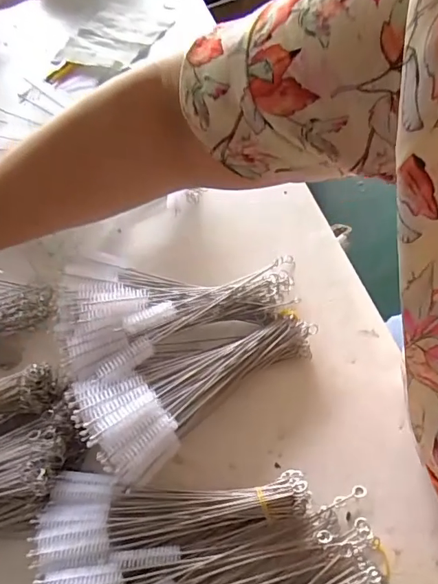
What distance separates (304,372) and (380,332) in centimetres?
8.1

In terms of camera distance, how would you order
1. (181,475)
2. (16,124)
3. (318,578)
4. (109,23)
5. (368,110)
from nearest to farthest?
(368,110), (318,578), (181,475), (16,124), (109,23)

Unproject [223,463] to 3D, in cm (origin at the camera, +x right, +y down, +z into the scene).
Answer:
(0.5, 15.1, 39.4)

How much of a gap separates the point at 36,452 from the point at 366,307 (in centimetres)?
31.6

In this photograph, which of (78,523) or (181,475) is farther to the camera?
(181,475)

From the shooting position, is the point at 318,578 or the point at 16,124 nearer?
the point at 318,578

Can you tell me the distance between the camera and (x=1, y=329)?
18.74 inches

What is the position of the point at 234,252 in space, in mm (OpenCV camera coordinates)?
(19, -41, 508)

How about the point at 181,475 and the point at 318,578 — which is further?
the point at 181,475

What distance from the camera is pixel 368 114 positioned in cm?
22.7

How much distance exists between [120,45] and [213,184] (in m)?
0.535

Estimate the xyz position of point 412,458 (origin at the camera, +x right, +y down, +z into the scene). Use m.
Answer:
(0.159, 0.137, 0.361)

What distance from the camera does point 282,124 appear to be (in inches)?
9.71

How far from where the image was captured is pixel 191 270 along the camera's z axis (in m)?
0.520

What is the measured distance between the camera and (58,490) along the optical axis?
362 mm

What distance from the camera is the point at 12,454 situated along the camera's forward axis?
37.7cm

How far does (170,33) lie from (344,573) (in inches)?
30.59

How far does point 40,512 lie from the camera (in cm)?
35.1

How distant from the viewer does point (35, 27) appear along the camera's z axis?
0.822 metres

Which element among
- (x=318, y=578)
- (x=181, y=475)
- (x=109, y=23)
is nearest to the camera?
(x=318, y=578)

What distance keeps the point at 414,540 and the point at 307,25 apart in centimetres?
34.9

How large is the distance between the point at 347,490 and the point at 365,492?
0.014 metres

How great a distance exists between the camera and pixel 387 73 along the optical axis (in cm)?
20.2
